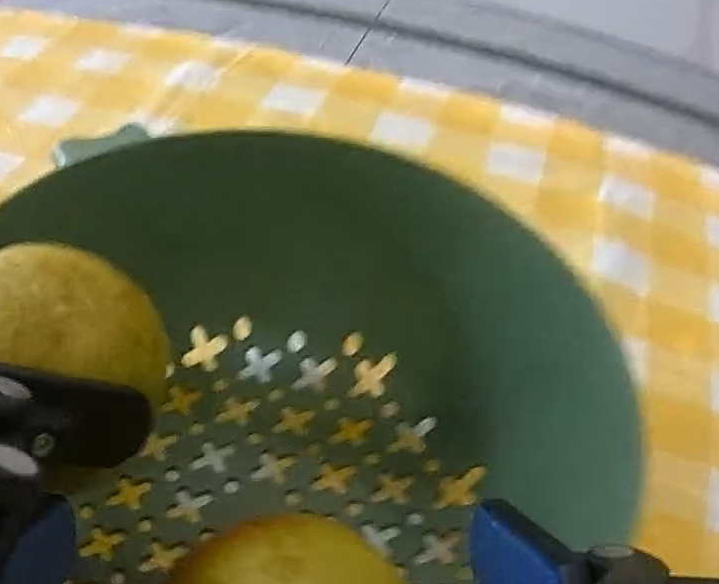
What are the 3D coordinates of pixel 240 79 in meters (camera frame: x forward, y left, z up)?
(0.405, 0.065, 0.120)

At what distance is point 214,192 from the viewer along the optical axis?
0.240 meters

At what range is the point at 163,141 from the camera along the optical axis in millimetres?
226

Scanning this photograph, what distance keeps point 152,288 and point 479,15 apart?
134.4 cm

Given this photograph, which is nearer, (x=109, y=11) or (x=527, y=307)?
(x=527, y=307)

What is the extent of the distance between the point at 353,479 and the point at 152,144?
12.6cm

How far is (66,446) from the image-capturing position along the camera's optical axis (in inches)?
5.15

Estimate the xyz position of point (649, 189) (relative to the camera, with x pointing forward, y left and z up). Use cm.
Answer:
(37.5, -15.5, 5.5)

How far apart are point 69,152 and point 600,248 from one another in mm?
236

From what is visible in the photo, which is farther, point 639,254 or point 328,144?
point 639,254

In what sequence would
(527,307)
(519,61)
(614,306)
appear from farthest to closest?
(519,61) → (614,306) → (527,307)

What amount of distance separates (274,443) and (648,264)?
19.7 centimetres

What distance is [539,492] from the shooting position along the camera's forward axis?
7.90 inches

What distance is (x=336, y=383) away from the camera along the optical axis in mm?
264

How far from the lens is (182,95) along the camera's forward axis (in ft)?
1.273

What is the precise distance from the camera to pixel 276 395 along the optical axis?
0.855ft

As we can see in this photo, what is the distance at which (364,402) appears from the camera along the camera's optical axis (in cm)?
26.0
